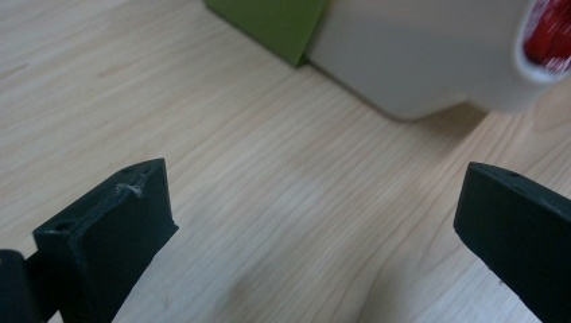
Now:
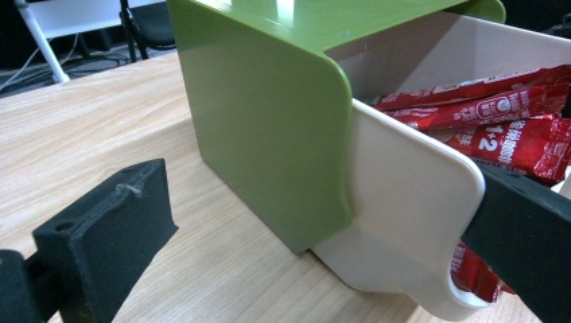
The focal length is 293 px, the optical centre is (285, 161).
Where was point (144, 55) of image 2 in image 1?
out of view
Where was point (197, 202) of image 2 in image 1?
[200, 39]
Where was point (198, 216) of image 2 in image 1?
[202, 48]
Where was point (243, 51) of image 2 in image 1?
out of view
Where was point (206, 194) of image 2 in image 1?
[209, 32]
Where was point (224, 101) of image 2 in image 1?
out of view
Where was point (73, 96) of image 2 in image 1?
out of view
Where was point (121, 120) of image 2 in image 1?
out of view
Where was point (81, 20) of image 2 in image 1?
out of view
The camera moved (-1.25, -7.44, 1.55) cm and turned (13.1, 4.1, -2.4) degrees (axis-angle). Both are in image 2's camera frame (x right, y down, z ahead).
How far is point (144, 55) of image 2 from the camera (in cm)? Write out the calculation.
Same point in image 1: out of view, so can't triangulate
Depth ~ 95.5 cm
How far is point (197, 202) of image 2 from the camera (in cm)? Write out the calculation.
Same point in image 1: (200, 39)
Lens distortion: small
Corrected for the turn = (200, 39) rotated by (-13.1, -4.1, 2.4) degrees = (187, 107)
Shift in y = 107 - 202 = -95 px
Pixels from centre = 107 - 161 = -54 px
Depth = (focal length * move down - pixels from centre * move ahead) / shift = (293 * (-7.44) - (-54) * 1.55) / (-95) = (-2179.92 - (-83.7)) / (-95) = -2096.22 / (-95) = 22.1 cm
